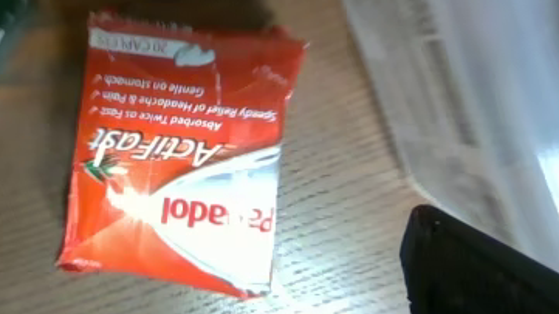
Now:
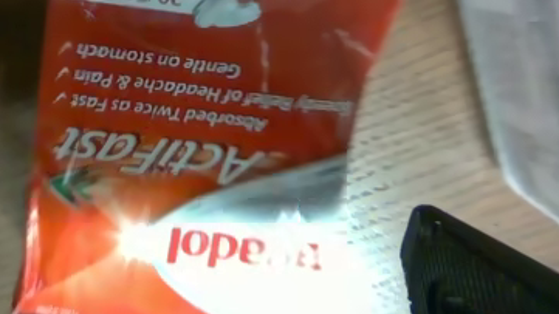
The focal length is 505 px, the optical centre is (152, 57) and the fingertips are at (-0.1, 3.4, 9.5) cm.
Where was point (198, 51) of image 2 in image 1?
[178, 80]
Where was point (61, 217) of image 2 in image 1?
[92, 190]
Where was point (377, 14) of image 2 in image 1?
[289, 58]
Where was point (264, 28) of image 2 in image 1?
[217, 66]
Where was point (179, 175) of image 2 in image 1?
[168, 160]
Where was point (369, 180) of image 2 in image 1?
[312, 185]
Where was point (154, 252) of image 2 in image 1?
[152, 215]
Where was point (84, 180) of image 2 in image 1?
[107, 163]
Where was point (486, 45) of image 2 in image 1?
[381, 84]
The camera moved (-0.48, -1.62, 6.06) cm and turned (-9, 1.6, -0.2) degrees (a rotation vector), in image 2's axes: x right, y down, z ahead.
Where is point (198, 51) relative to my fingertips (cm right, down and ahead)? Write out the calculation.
Match in image 1: (178, 80)
Lens distortion: small
With the camera's turn undone = (178, 80) rotated by (9, -1.6, 0.2) degrees = (164, 1)
Parallax in y = 1 - 51 = -50 px
Pixels from centre = 1 - 57 = -56 px
Depth = (focal length * move down - pixels from centre * move ahead) / parallax = (505 * (-1.62) - (-56) * 6.06) / (-50) = (-818.1 - (-339.36)) / (-50) = -478.74 / (-50) = 9.6 cm
Right of the camera = (x - centre x) * depth / focal length = (198 - 152) * 9.6 / 505 = 0.9 cm
Down from the camera = (y - centre y) * depth / focal length = (51 - 57) * 9.6 / 505 = -0.1 cm
Offset = (right, down, depth) - fingertips = (0.9, -0.1, 9.6) - (-0.1, 3.4, 9.5) = (1.0, -3.5, 0.1) cm
Would closing now pinch that exact spot? no
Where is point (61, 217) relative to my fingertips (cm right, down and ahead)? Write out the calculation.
Match in image 1: (92, 190)
Lens distortion: small
With the camera's turn undone = (92, 190) rotated by (9, -1.6, 0.2) degrees = (79, 108)
Parallax in y = 108 - 217 = -109 px
Pixels from centre = 108 - 57 = 51 px
Depth = (focal length * move down - pixels from centre * move ahead) / parallax = (505 * (-1.62) - 51 * 6.06) / (-109) = (-818.1 - 309.06) / (-109) = -1127.16 / (-109) = 10.3 cm
Right of the camera = (x - centre x) * depth / focal length = (61 - 152) * 10.3 / 505 = -1.9 cm
Down from the camera = (y - centre y) * depth / focal length = (217 - 57) * 10.3 / 505 = 3.3 cm
Offset = (right, down, depth) - fingertips = (-1.9, 3.3, 10.3) - (-0.1, 3.4, 9.5) = (-1.8, -0.1, 0.8) cm
Would closing now pinch that exact spot? maybe
